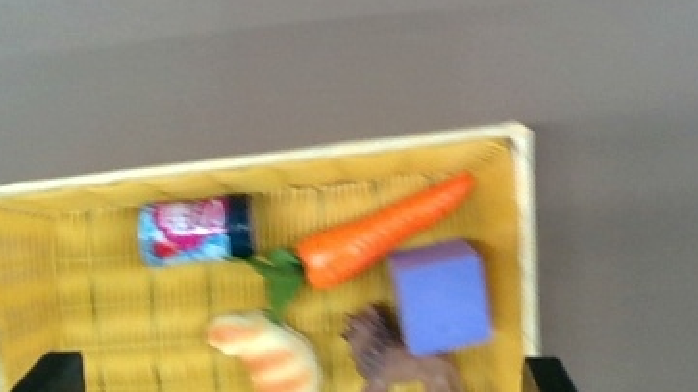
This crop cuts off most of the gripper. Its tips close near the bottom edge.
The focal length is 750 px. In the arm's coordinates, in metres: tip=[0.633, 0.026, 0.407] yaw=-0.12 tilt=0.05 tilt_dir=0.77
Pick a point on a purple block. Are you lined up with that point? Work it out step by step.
Purple block: pixel (439, 281)
Spot straight below the gripper: (324, 151)
Gap right in the image ≈ 0.080 m
Gap up in the image ≈ -0.094 m
Image right, in the arm's axes = (cos(yaw), sin(yaw)) = (cos(-0.12), sin(-0.12)) = (0.993, -0.120)
Image up, in the arm's axes = (-sin(yaw), cos(yaw)) = (0.120, 0.993)
Move = gap right · image right + gap up · image up = 0.080 · (0.993, -0.120) + (-0.094) · (0.120, 0.993) = (0.068, -0.103) m
Goal = tip + move = (0.633, 0.026) + (0.068, -0.103) = (0.701, -0.077) m
Length of the move = √(0.068² + (-0.103)²) = 0.123 m
Lined up (within 0.02 m)? 0.123 ≥ 0.02, so no
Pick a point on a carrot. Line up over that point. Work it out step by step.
Carrot: pixel (337, 254)
Spot straight below the gripper: (324, 151)
Gap right in the image ≈ 0.009 m
Gap up in the image ≈ -0.080 m
Image right, in the arm's axes = (cos(yaw), sin(yaw)) = (cos(-0.12), sin(-0.12)) = (0.993, -0.120)
Image up, in the arm's axes = (-sin(yaw), cos(yaw)) = (0.120, 0.993)
Move = gap right · image right + gap up · image up = 0.009 · (0.993, -0.120) + (-0.080) · (0.120, 0.993) = (-0.001, -0.081) m
Goal = tip + move = (0.633, 0.026) + (-0.001, -0.081) = (0.632, -0.055) m
Length of the move = √((-0.001)² + (-0.081)²) = 0.081 m
Already lined up (within 0.02 m)? 0.081 ≥ 0.02, so no
